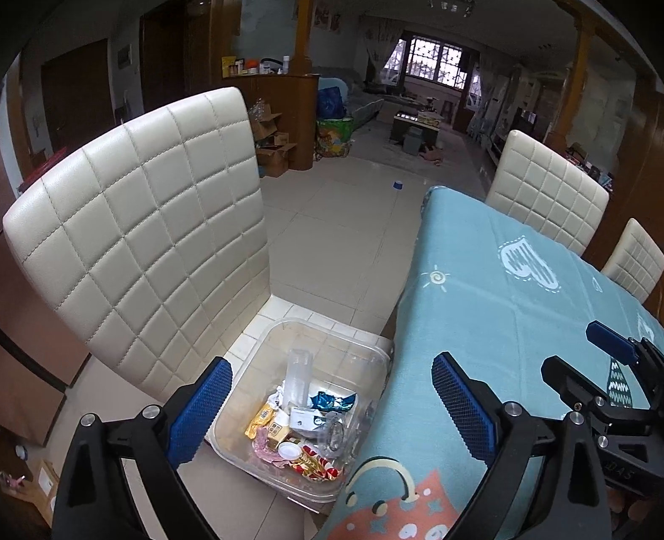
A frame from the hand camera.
From the viewpoint of this photo, the point at (x=331, y=280) is 131 cm away.
From the viewpoint of this photo, the point at (x=166, y=384) is 35 cm away.
From the viewpoint of this photo, the point at (x=411, y=427) is 20 cm away.
From the viewpoint of this photo, the point at (x=197, y=428) is 7 cm away.
From the viewpoint of this photo, the point at (x=507, y=159) is 50 cm away.
From the viewpoint of this photo, the point at (x=428, y=250) is 38 cm away.
The camera depth at the point at (x=442, y=451) is 18 cm.
